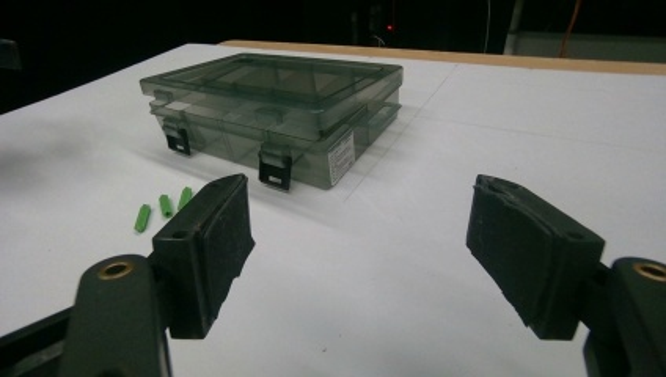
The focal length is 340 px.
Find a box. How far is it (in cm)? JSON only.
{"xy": [285, 113], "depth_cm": 21.9}
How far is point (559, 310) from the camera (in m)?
0.07
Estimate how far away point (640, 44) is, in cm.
127.9
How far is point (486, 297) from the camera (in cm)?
16.7
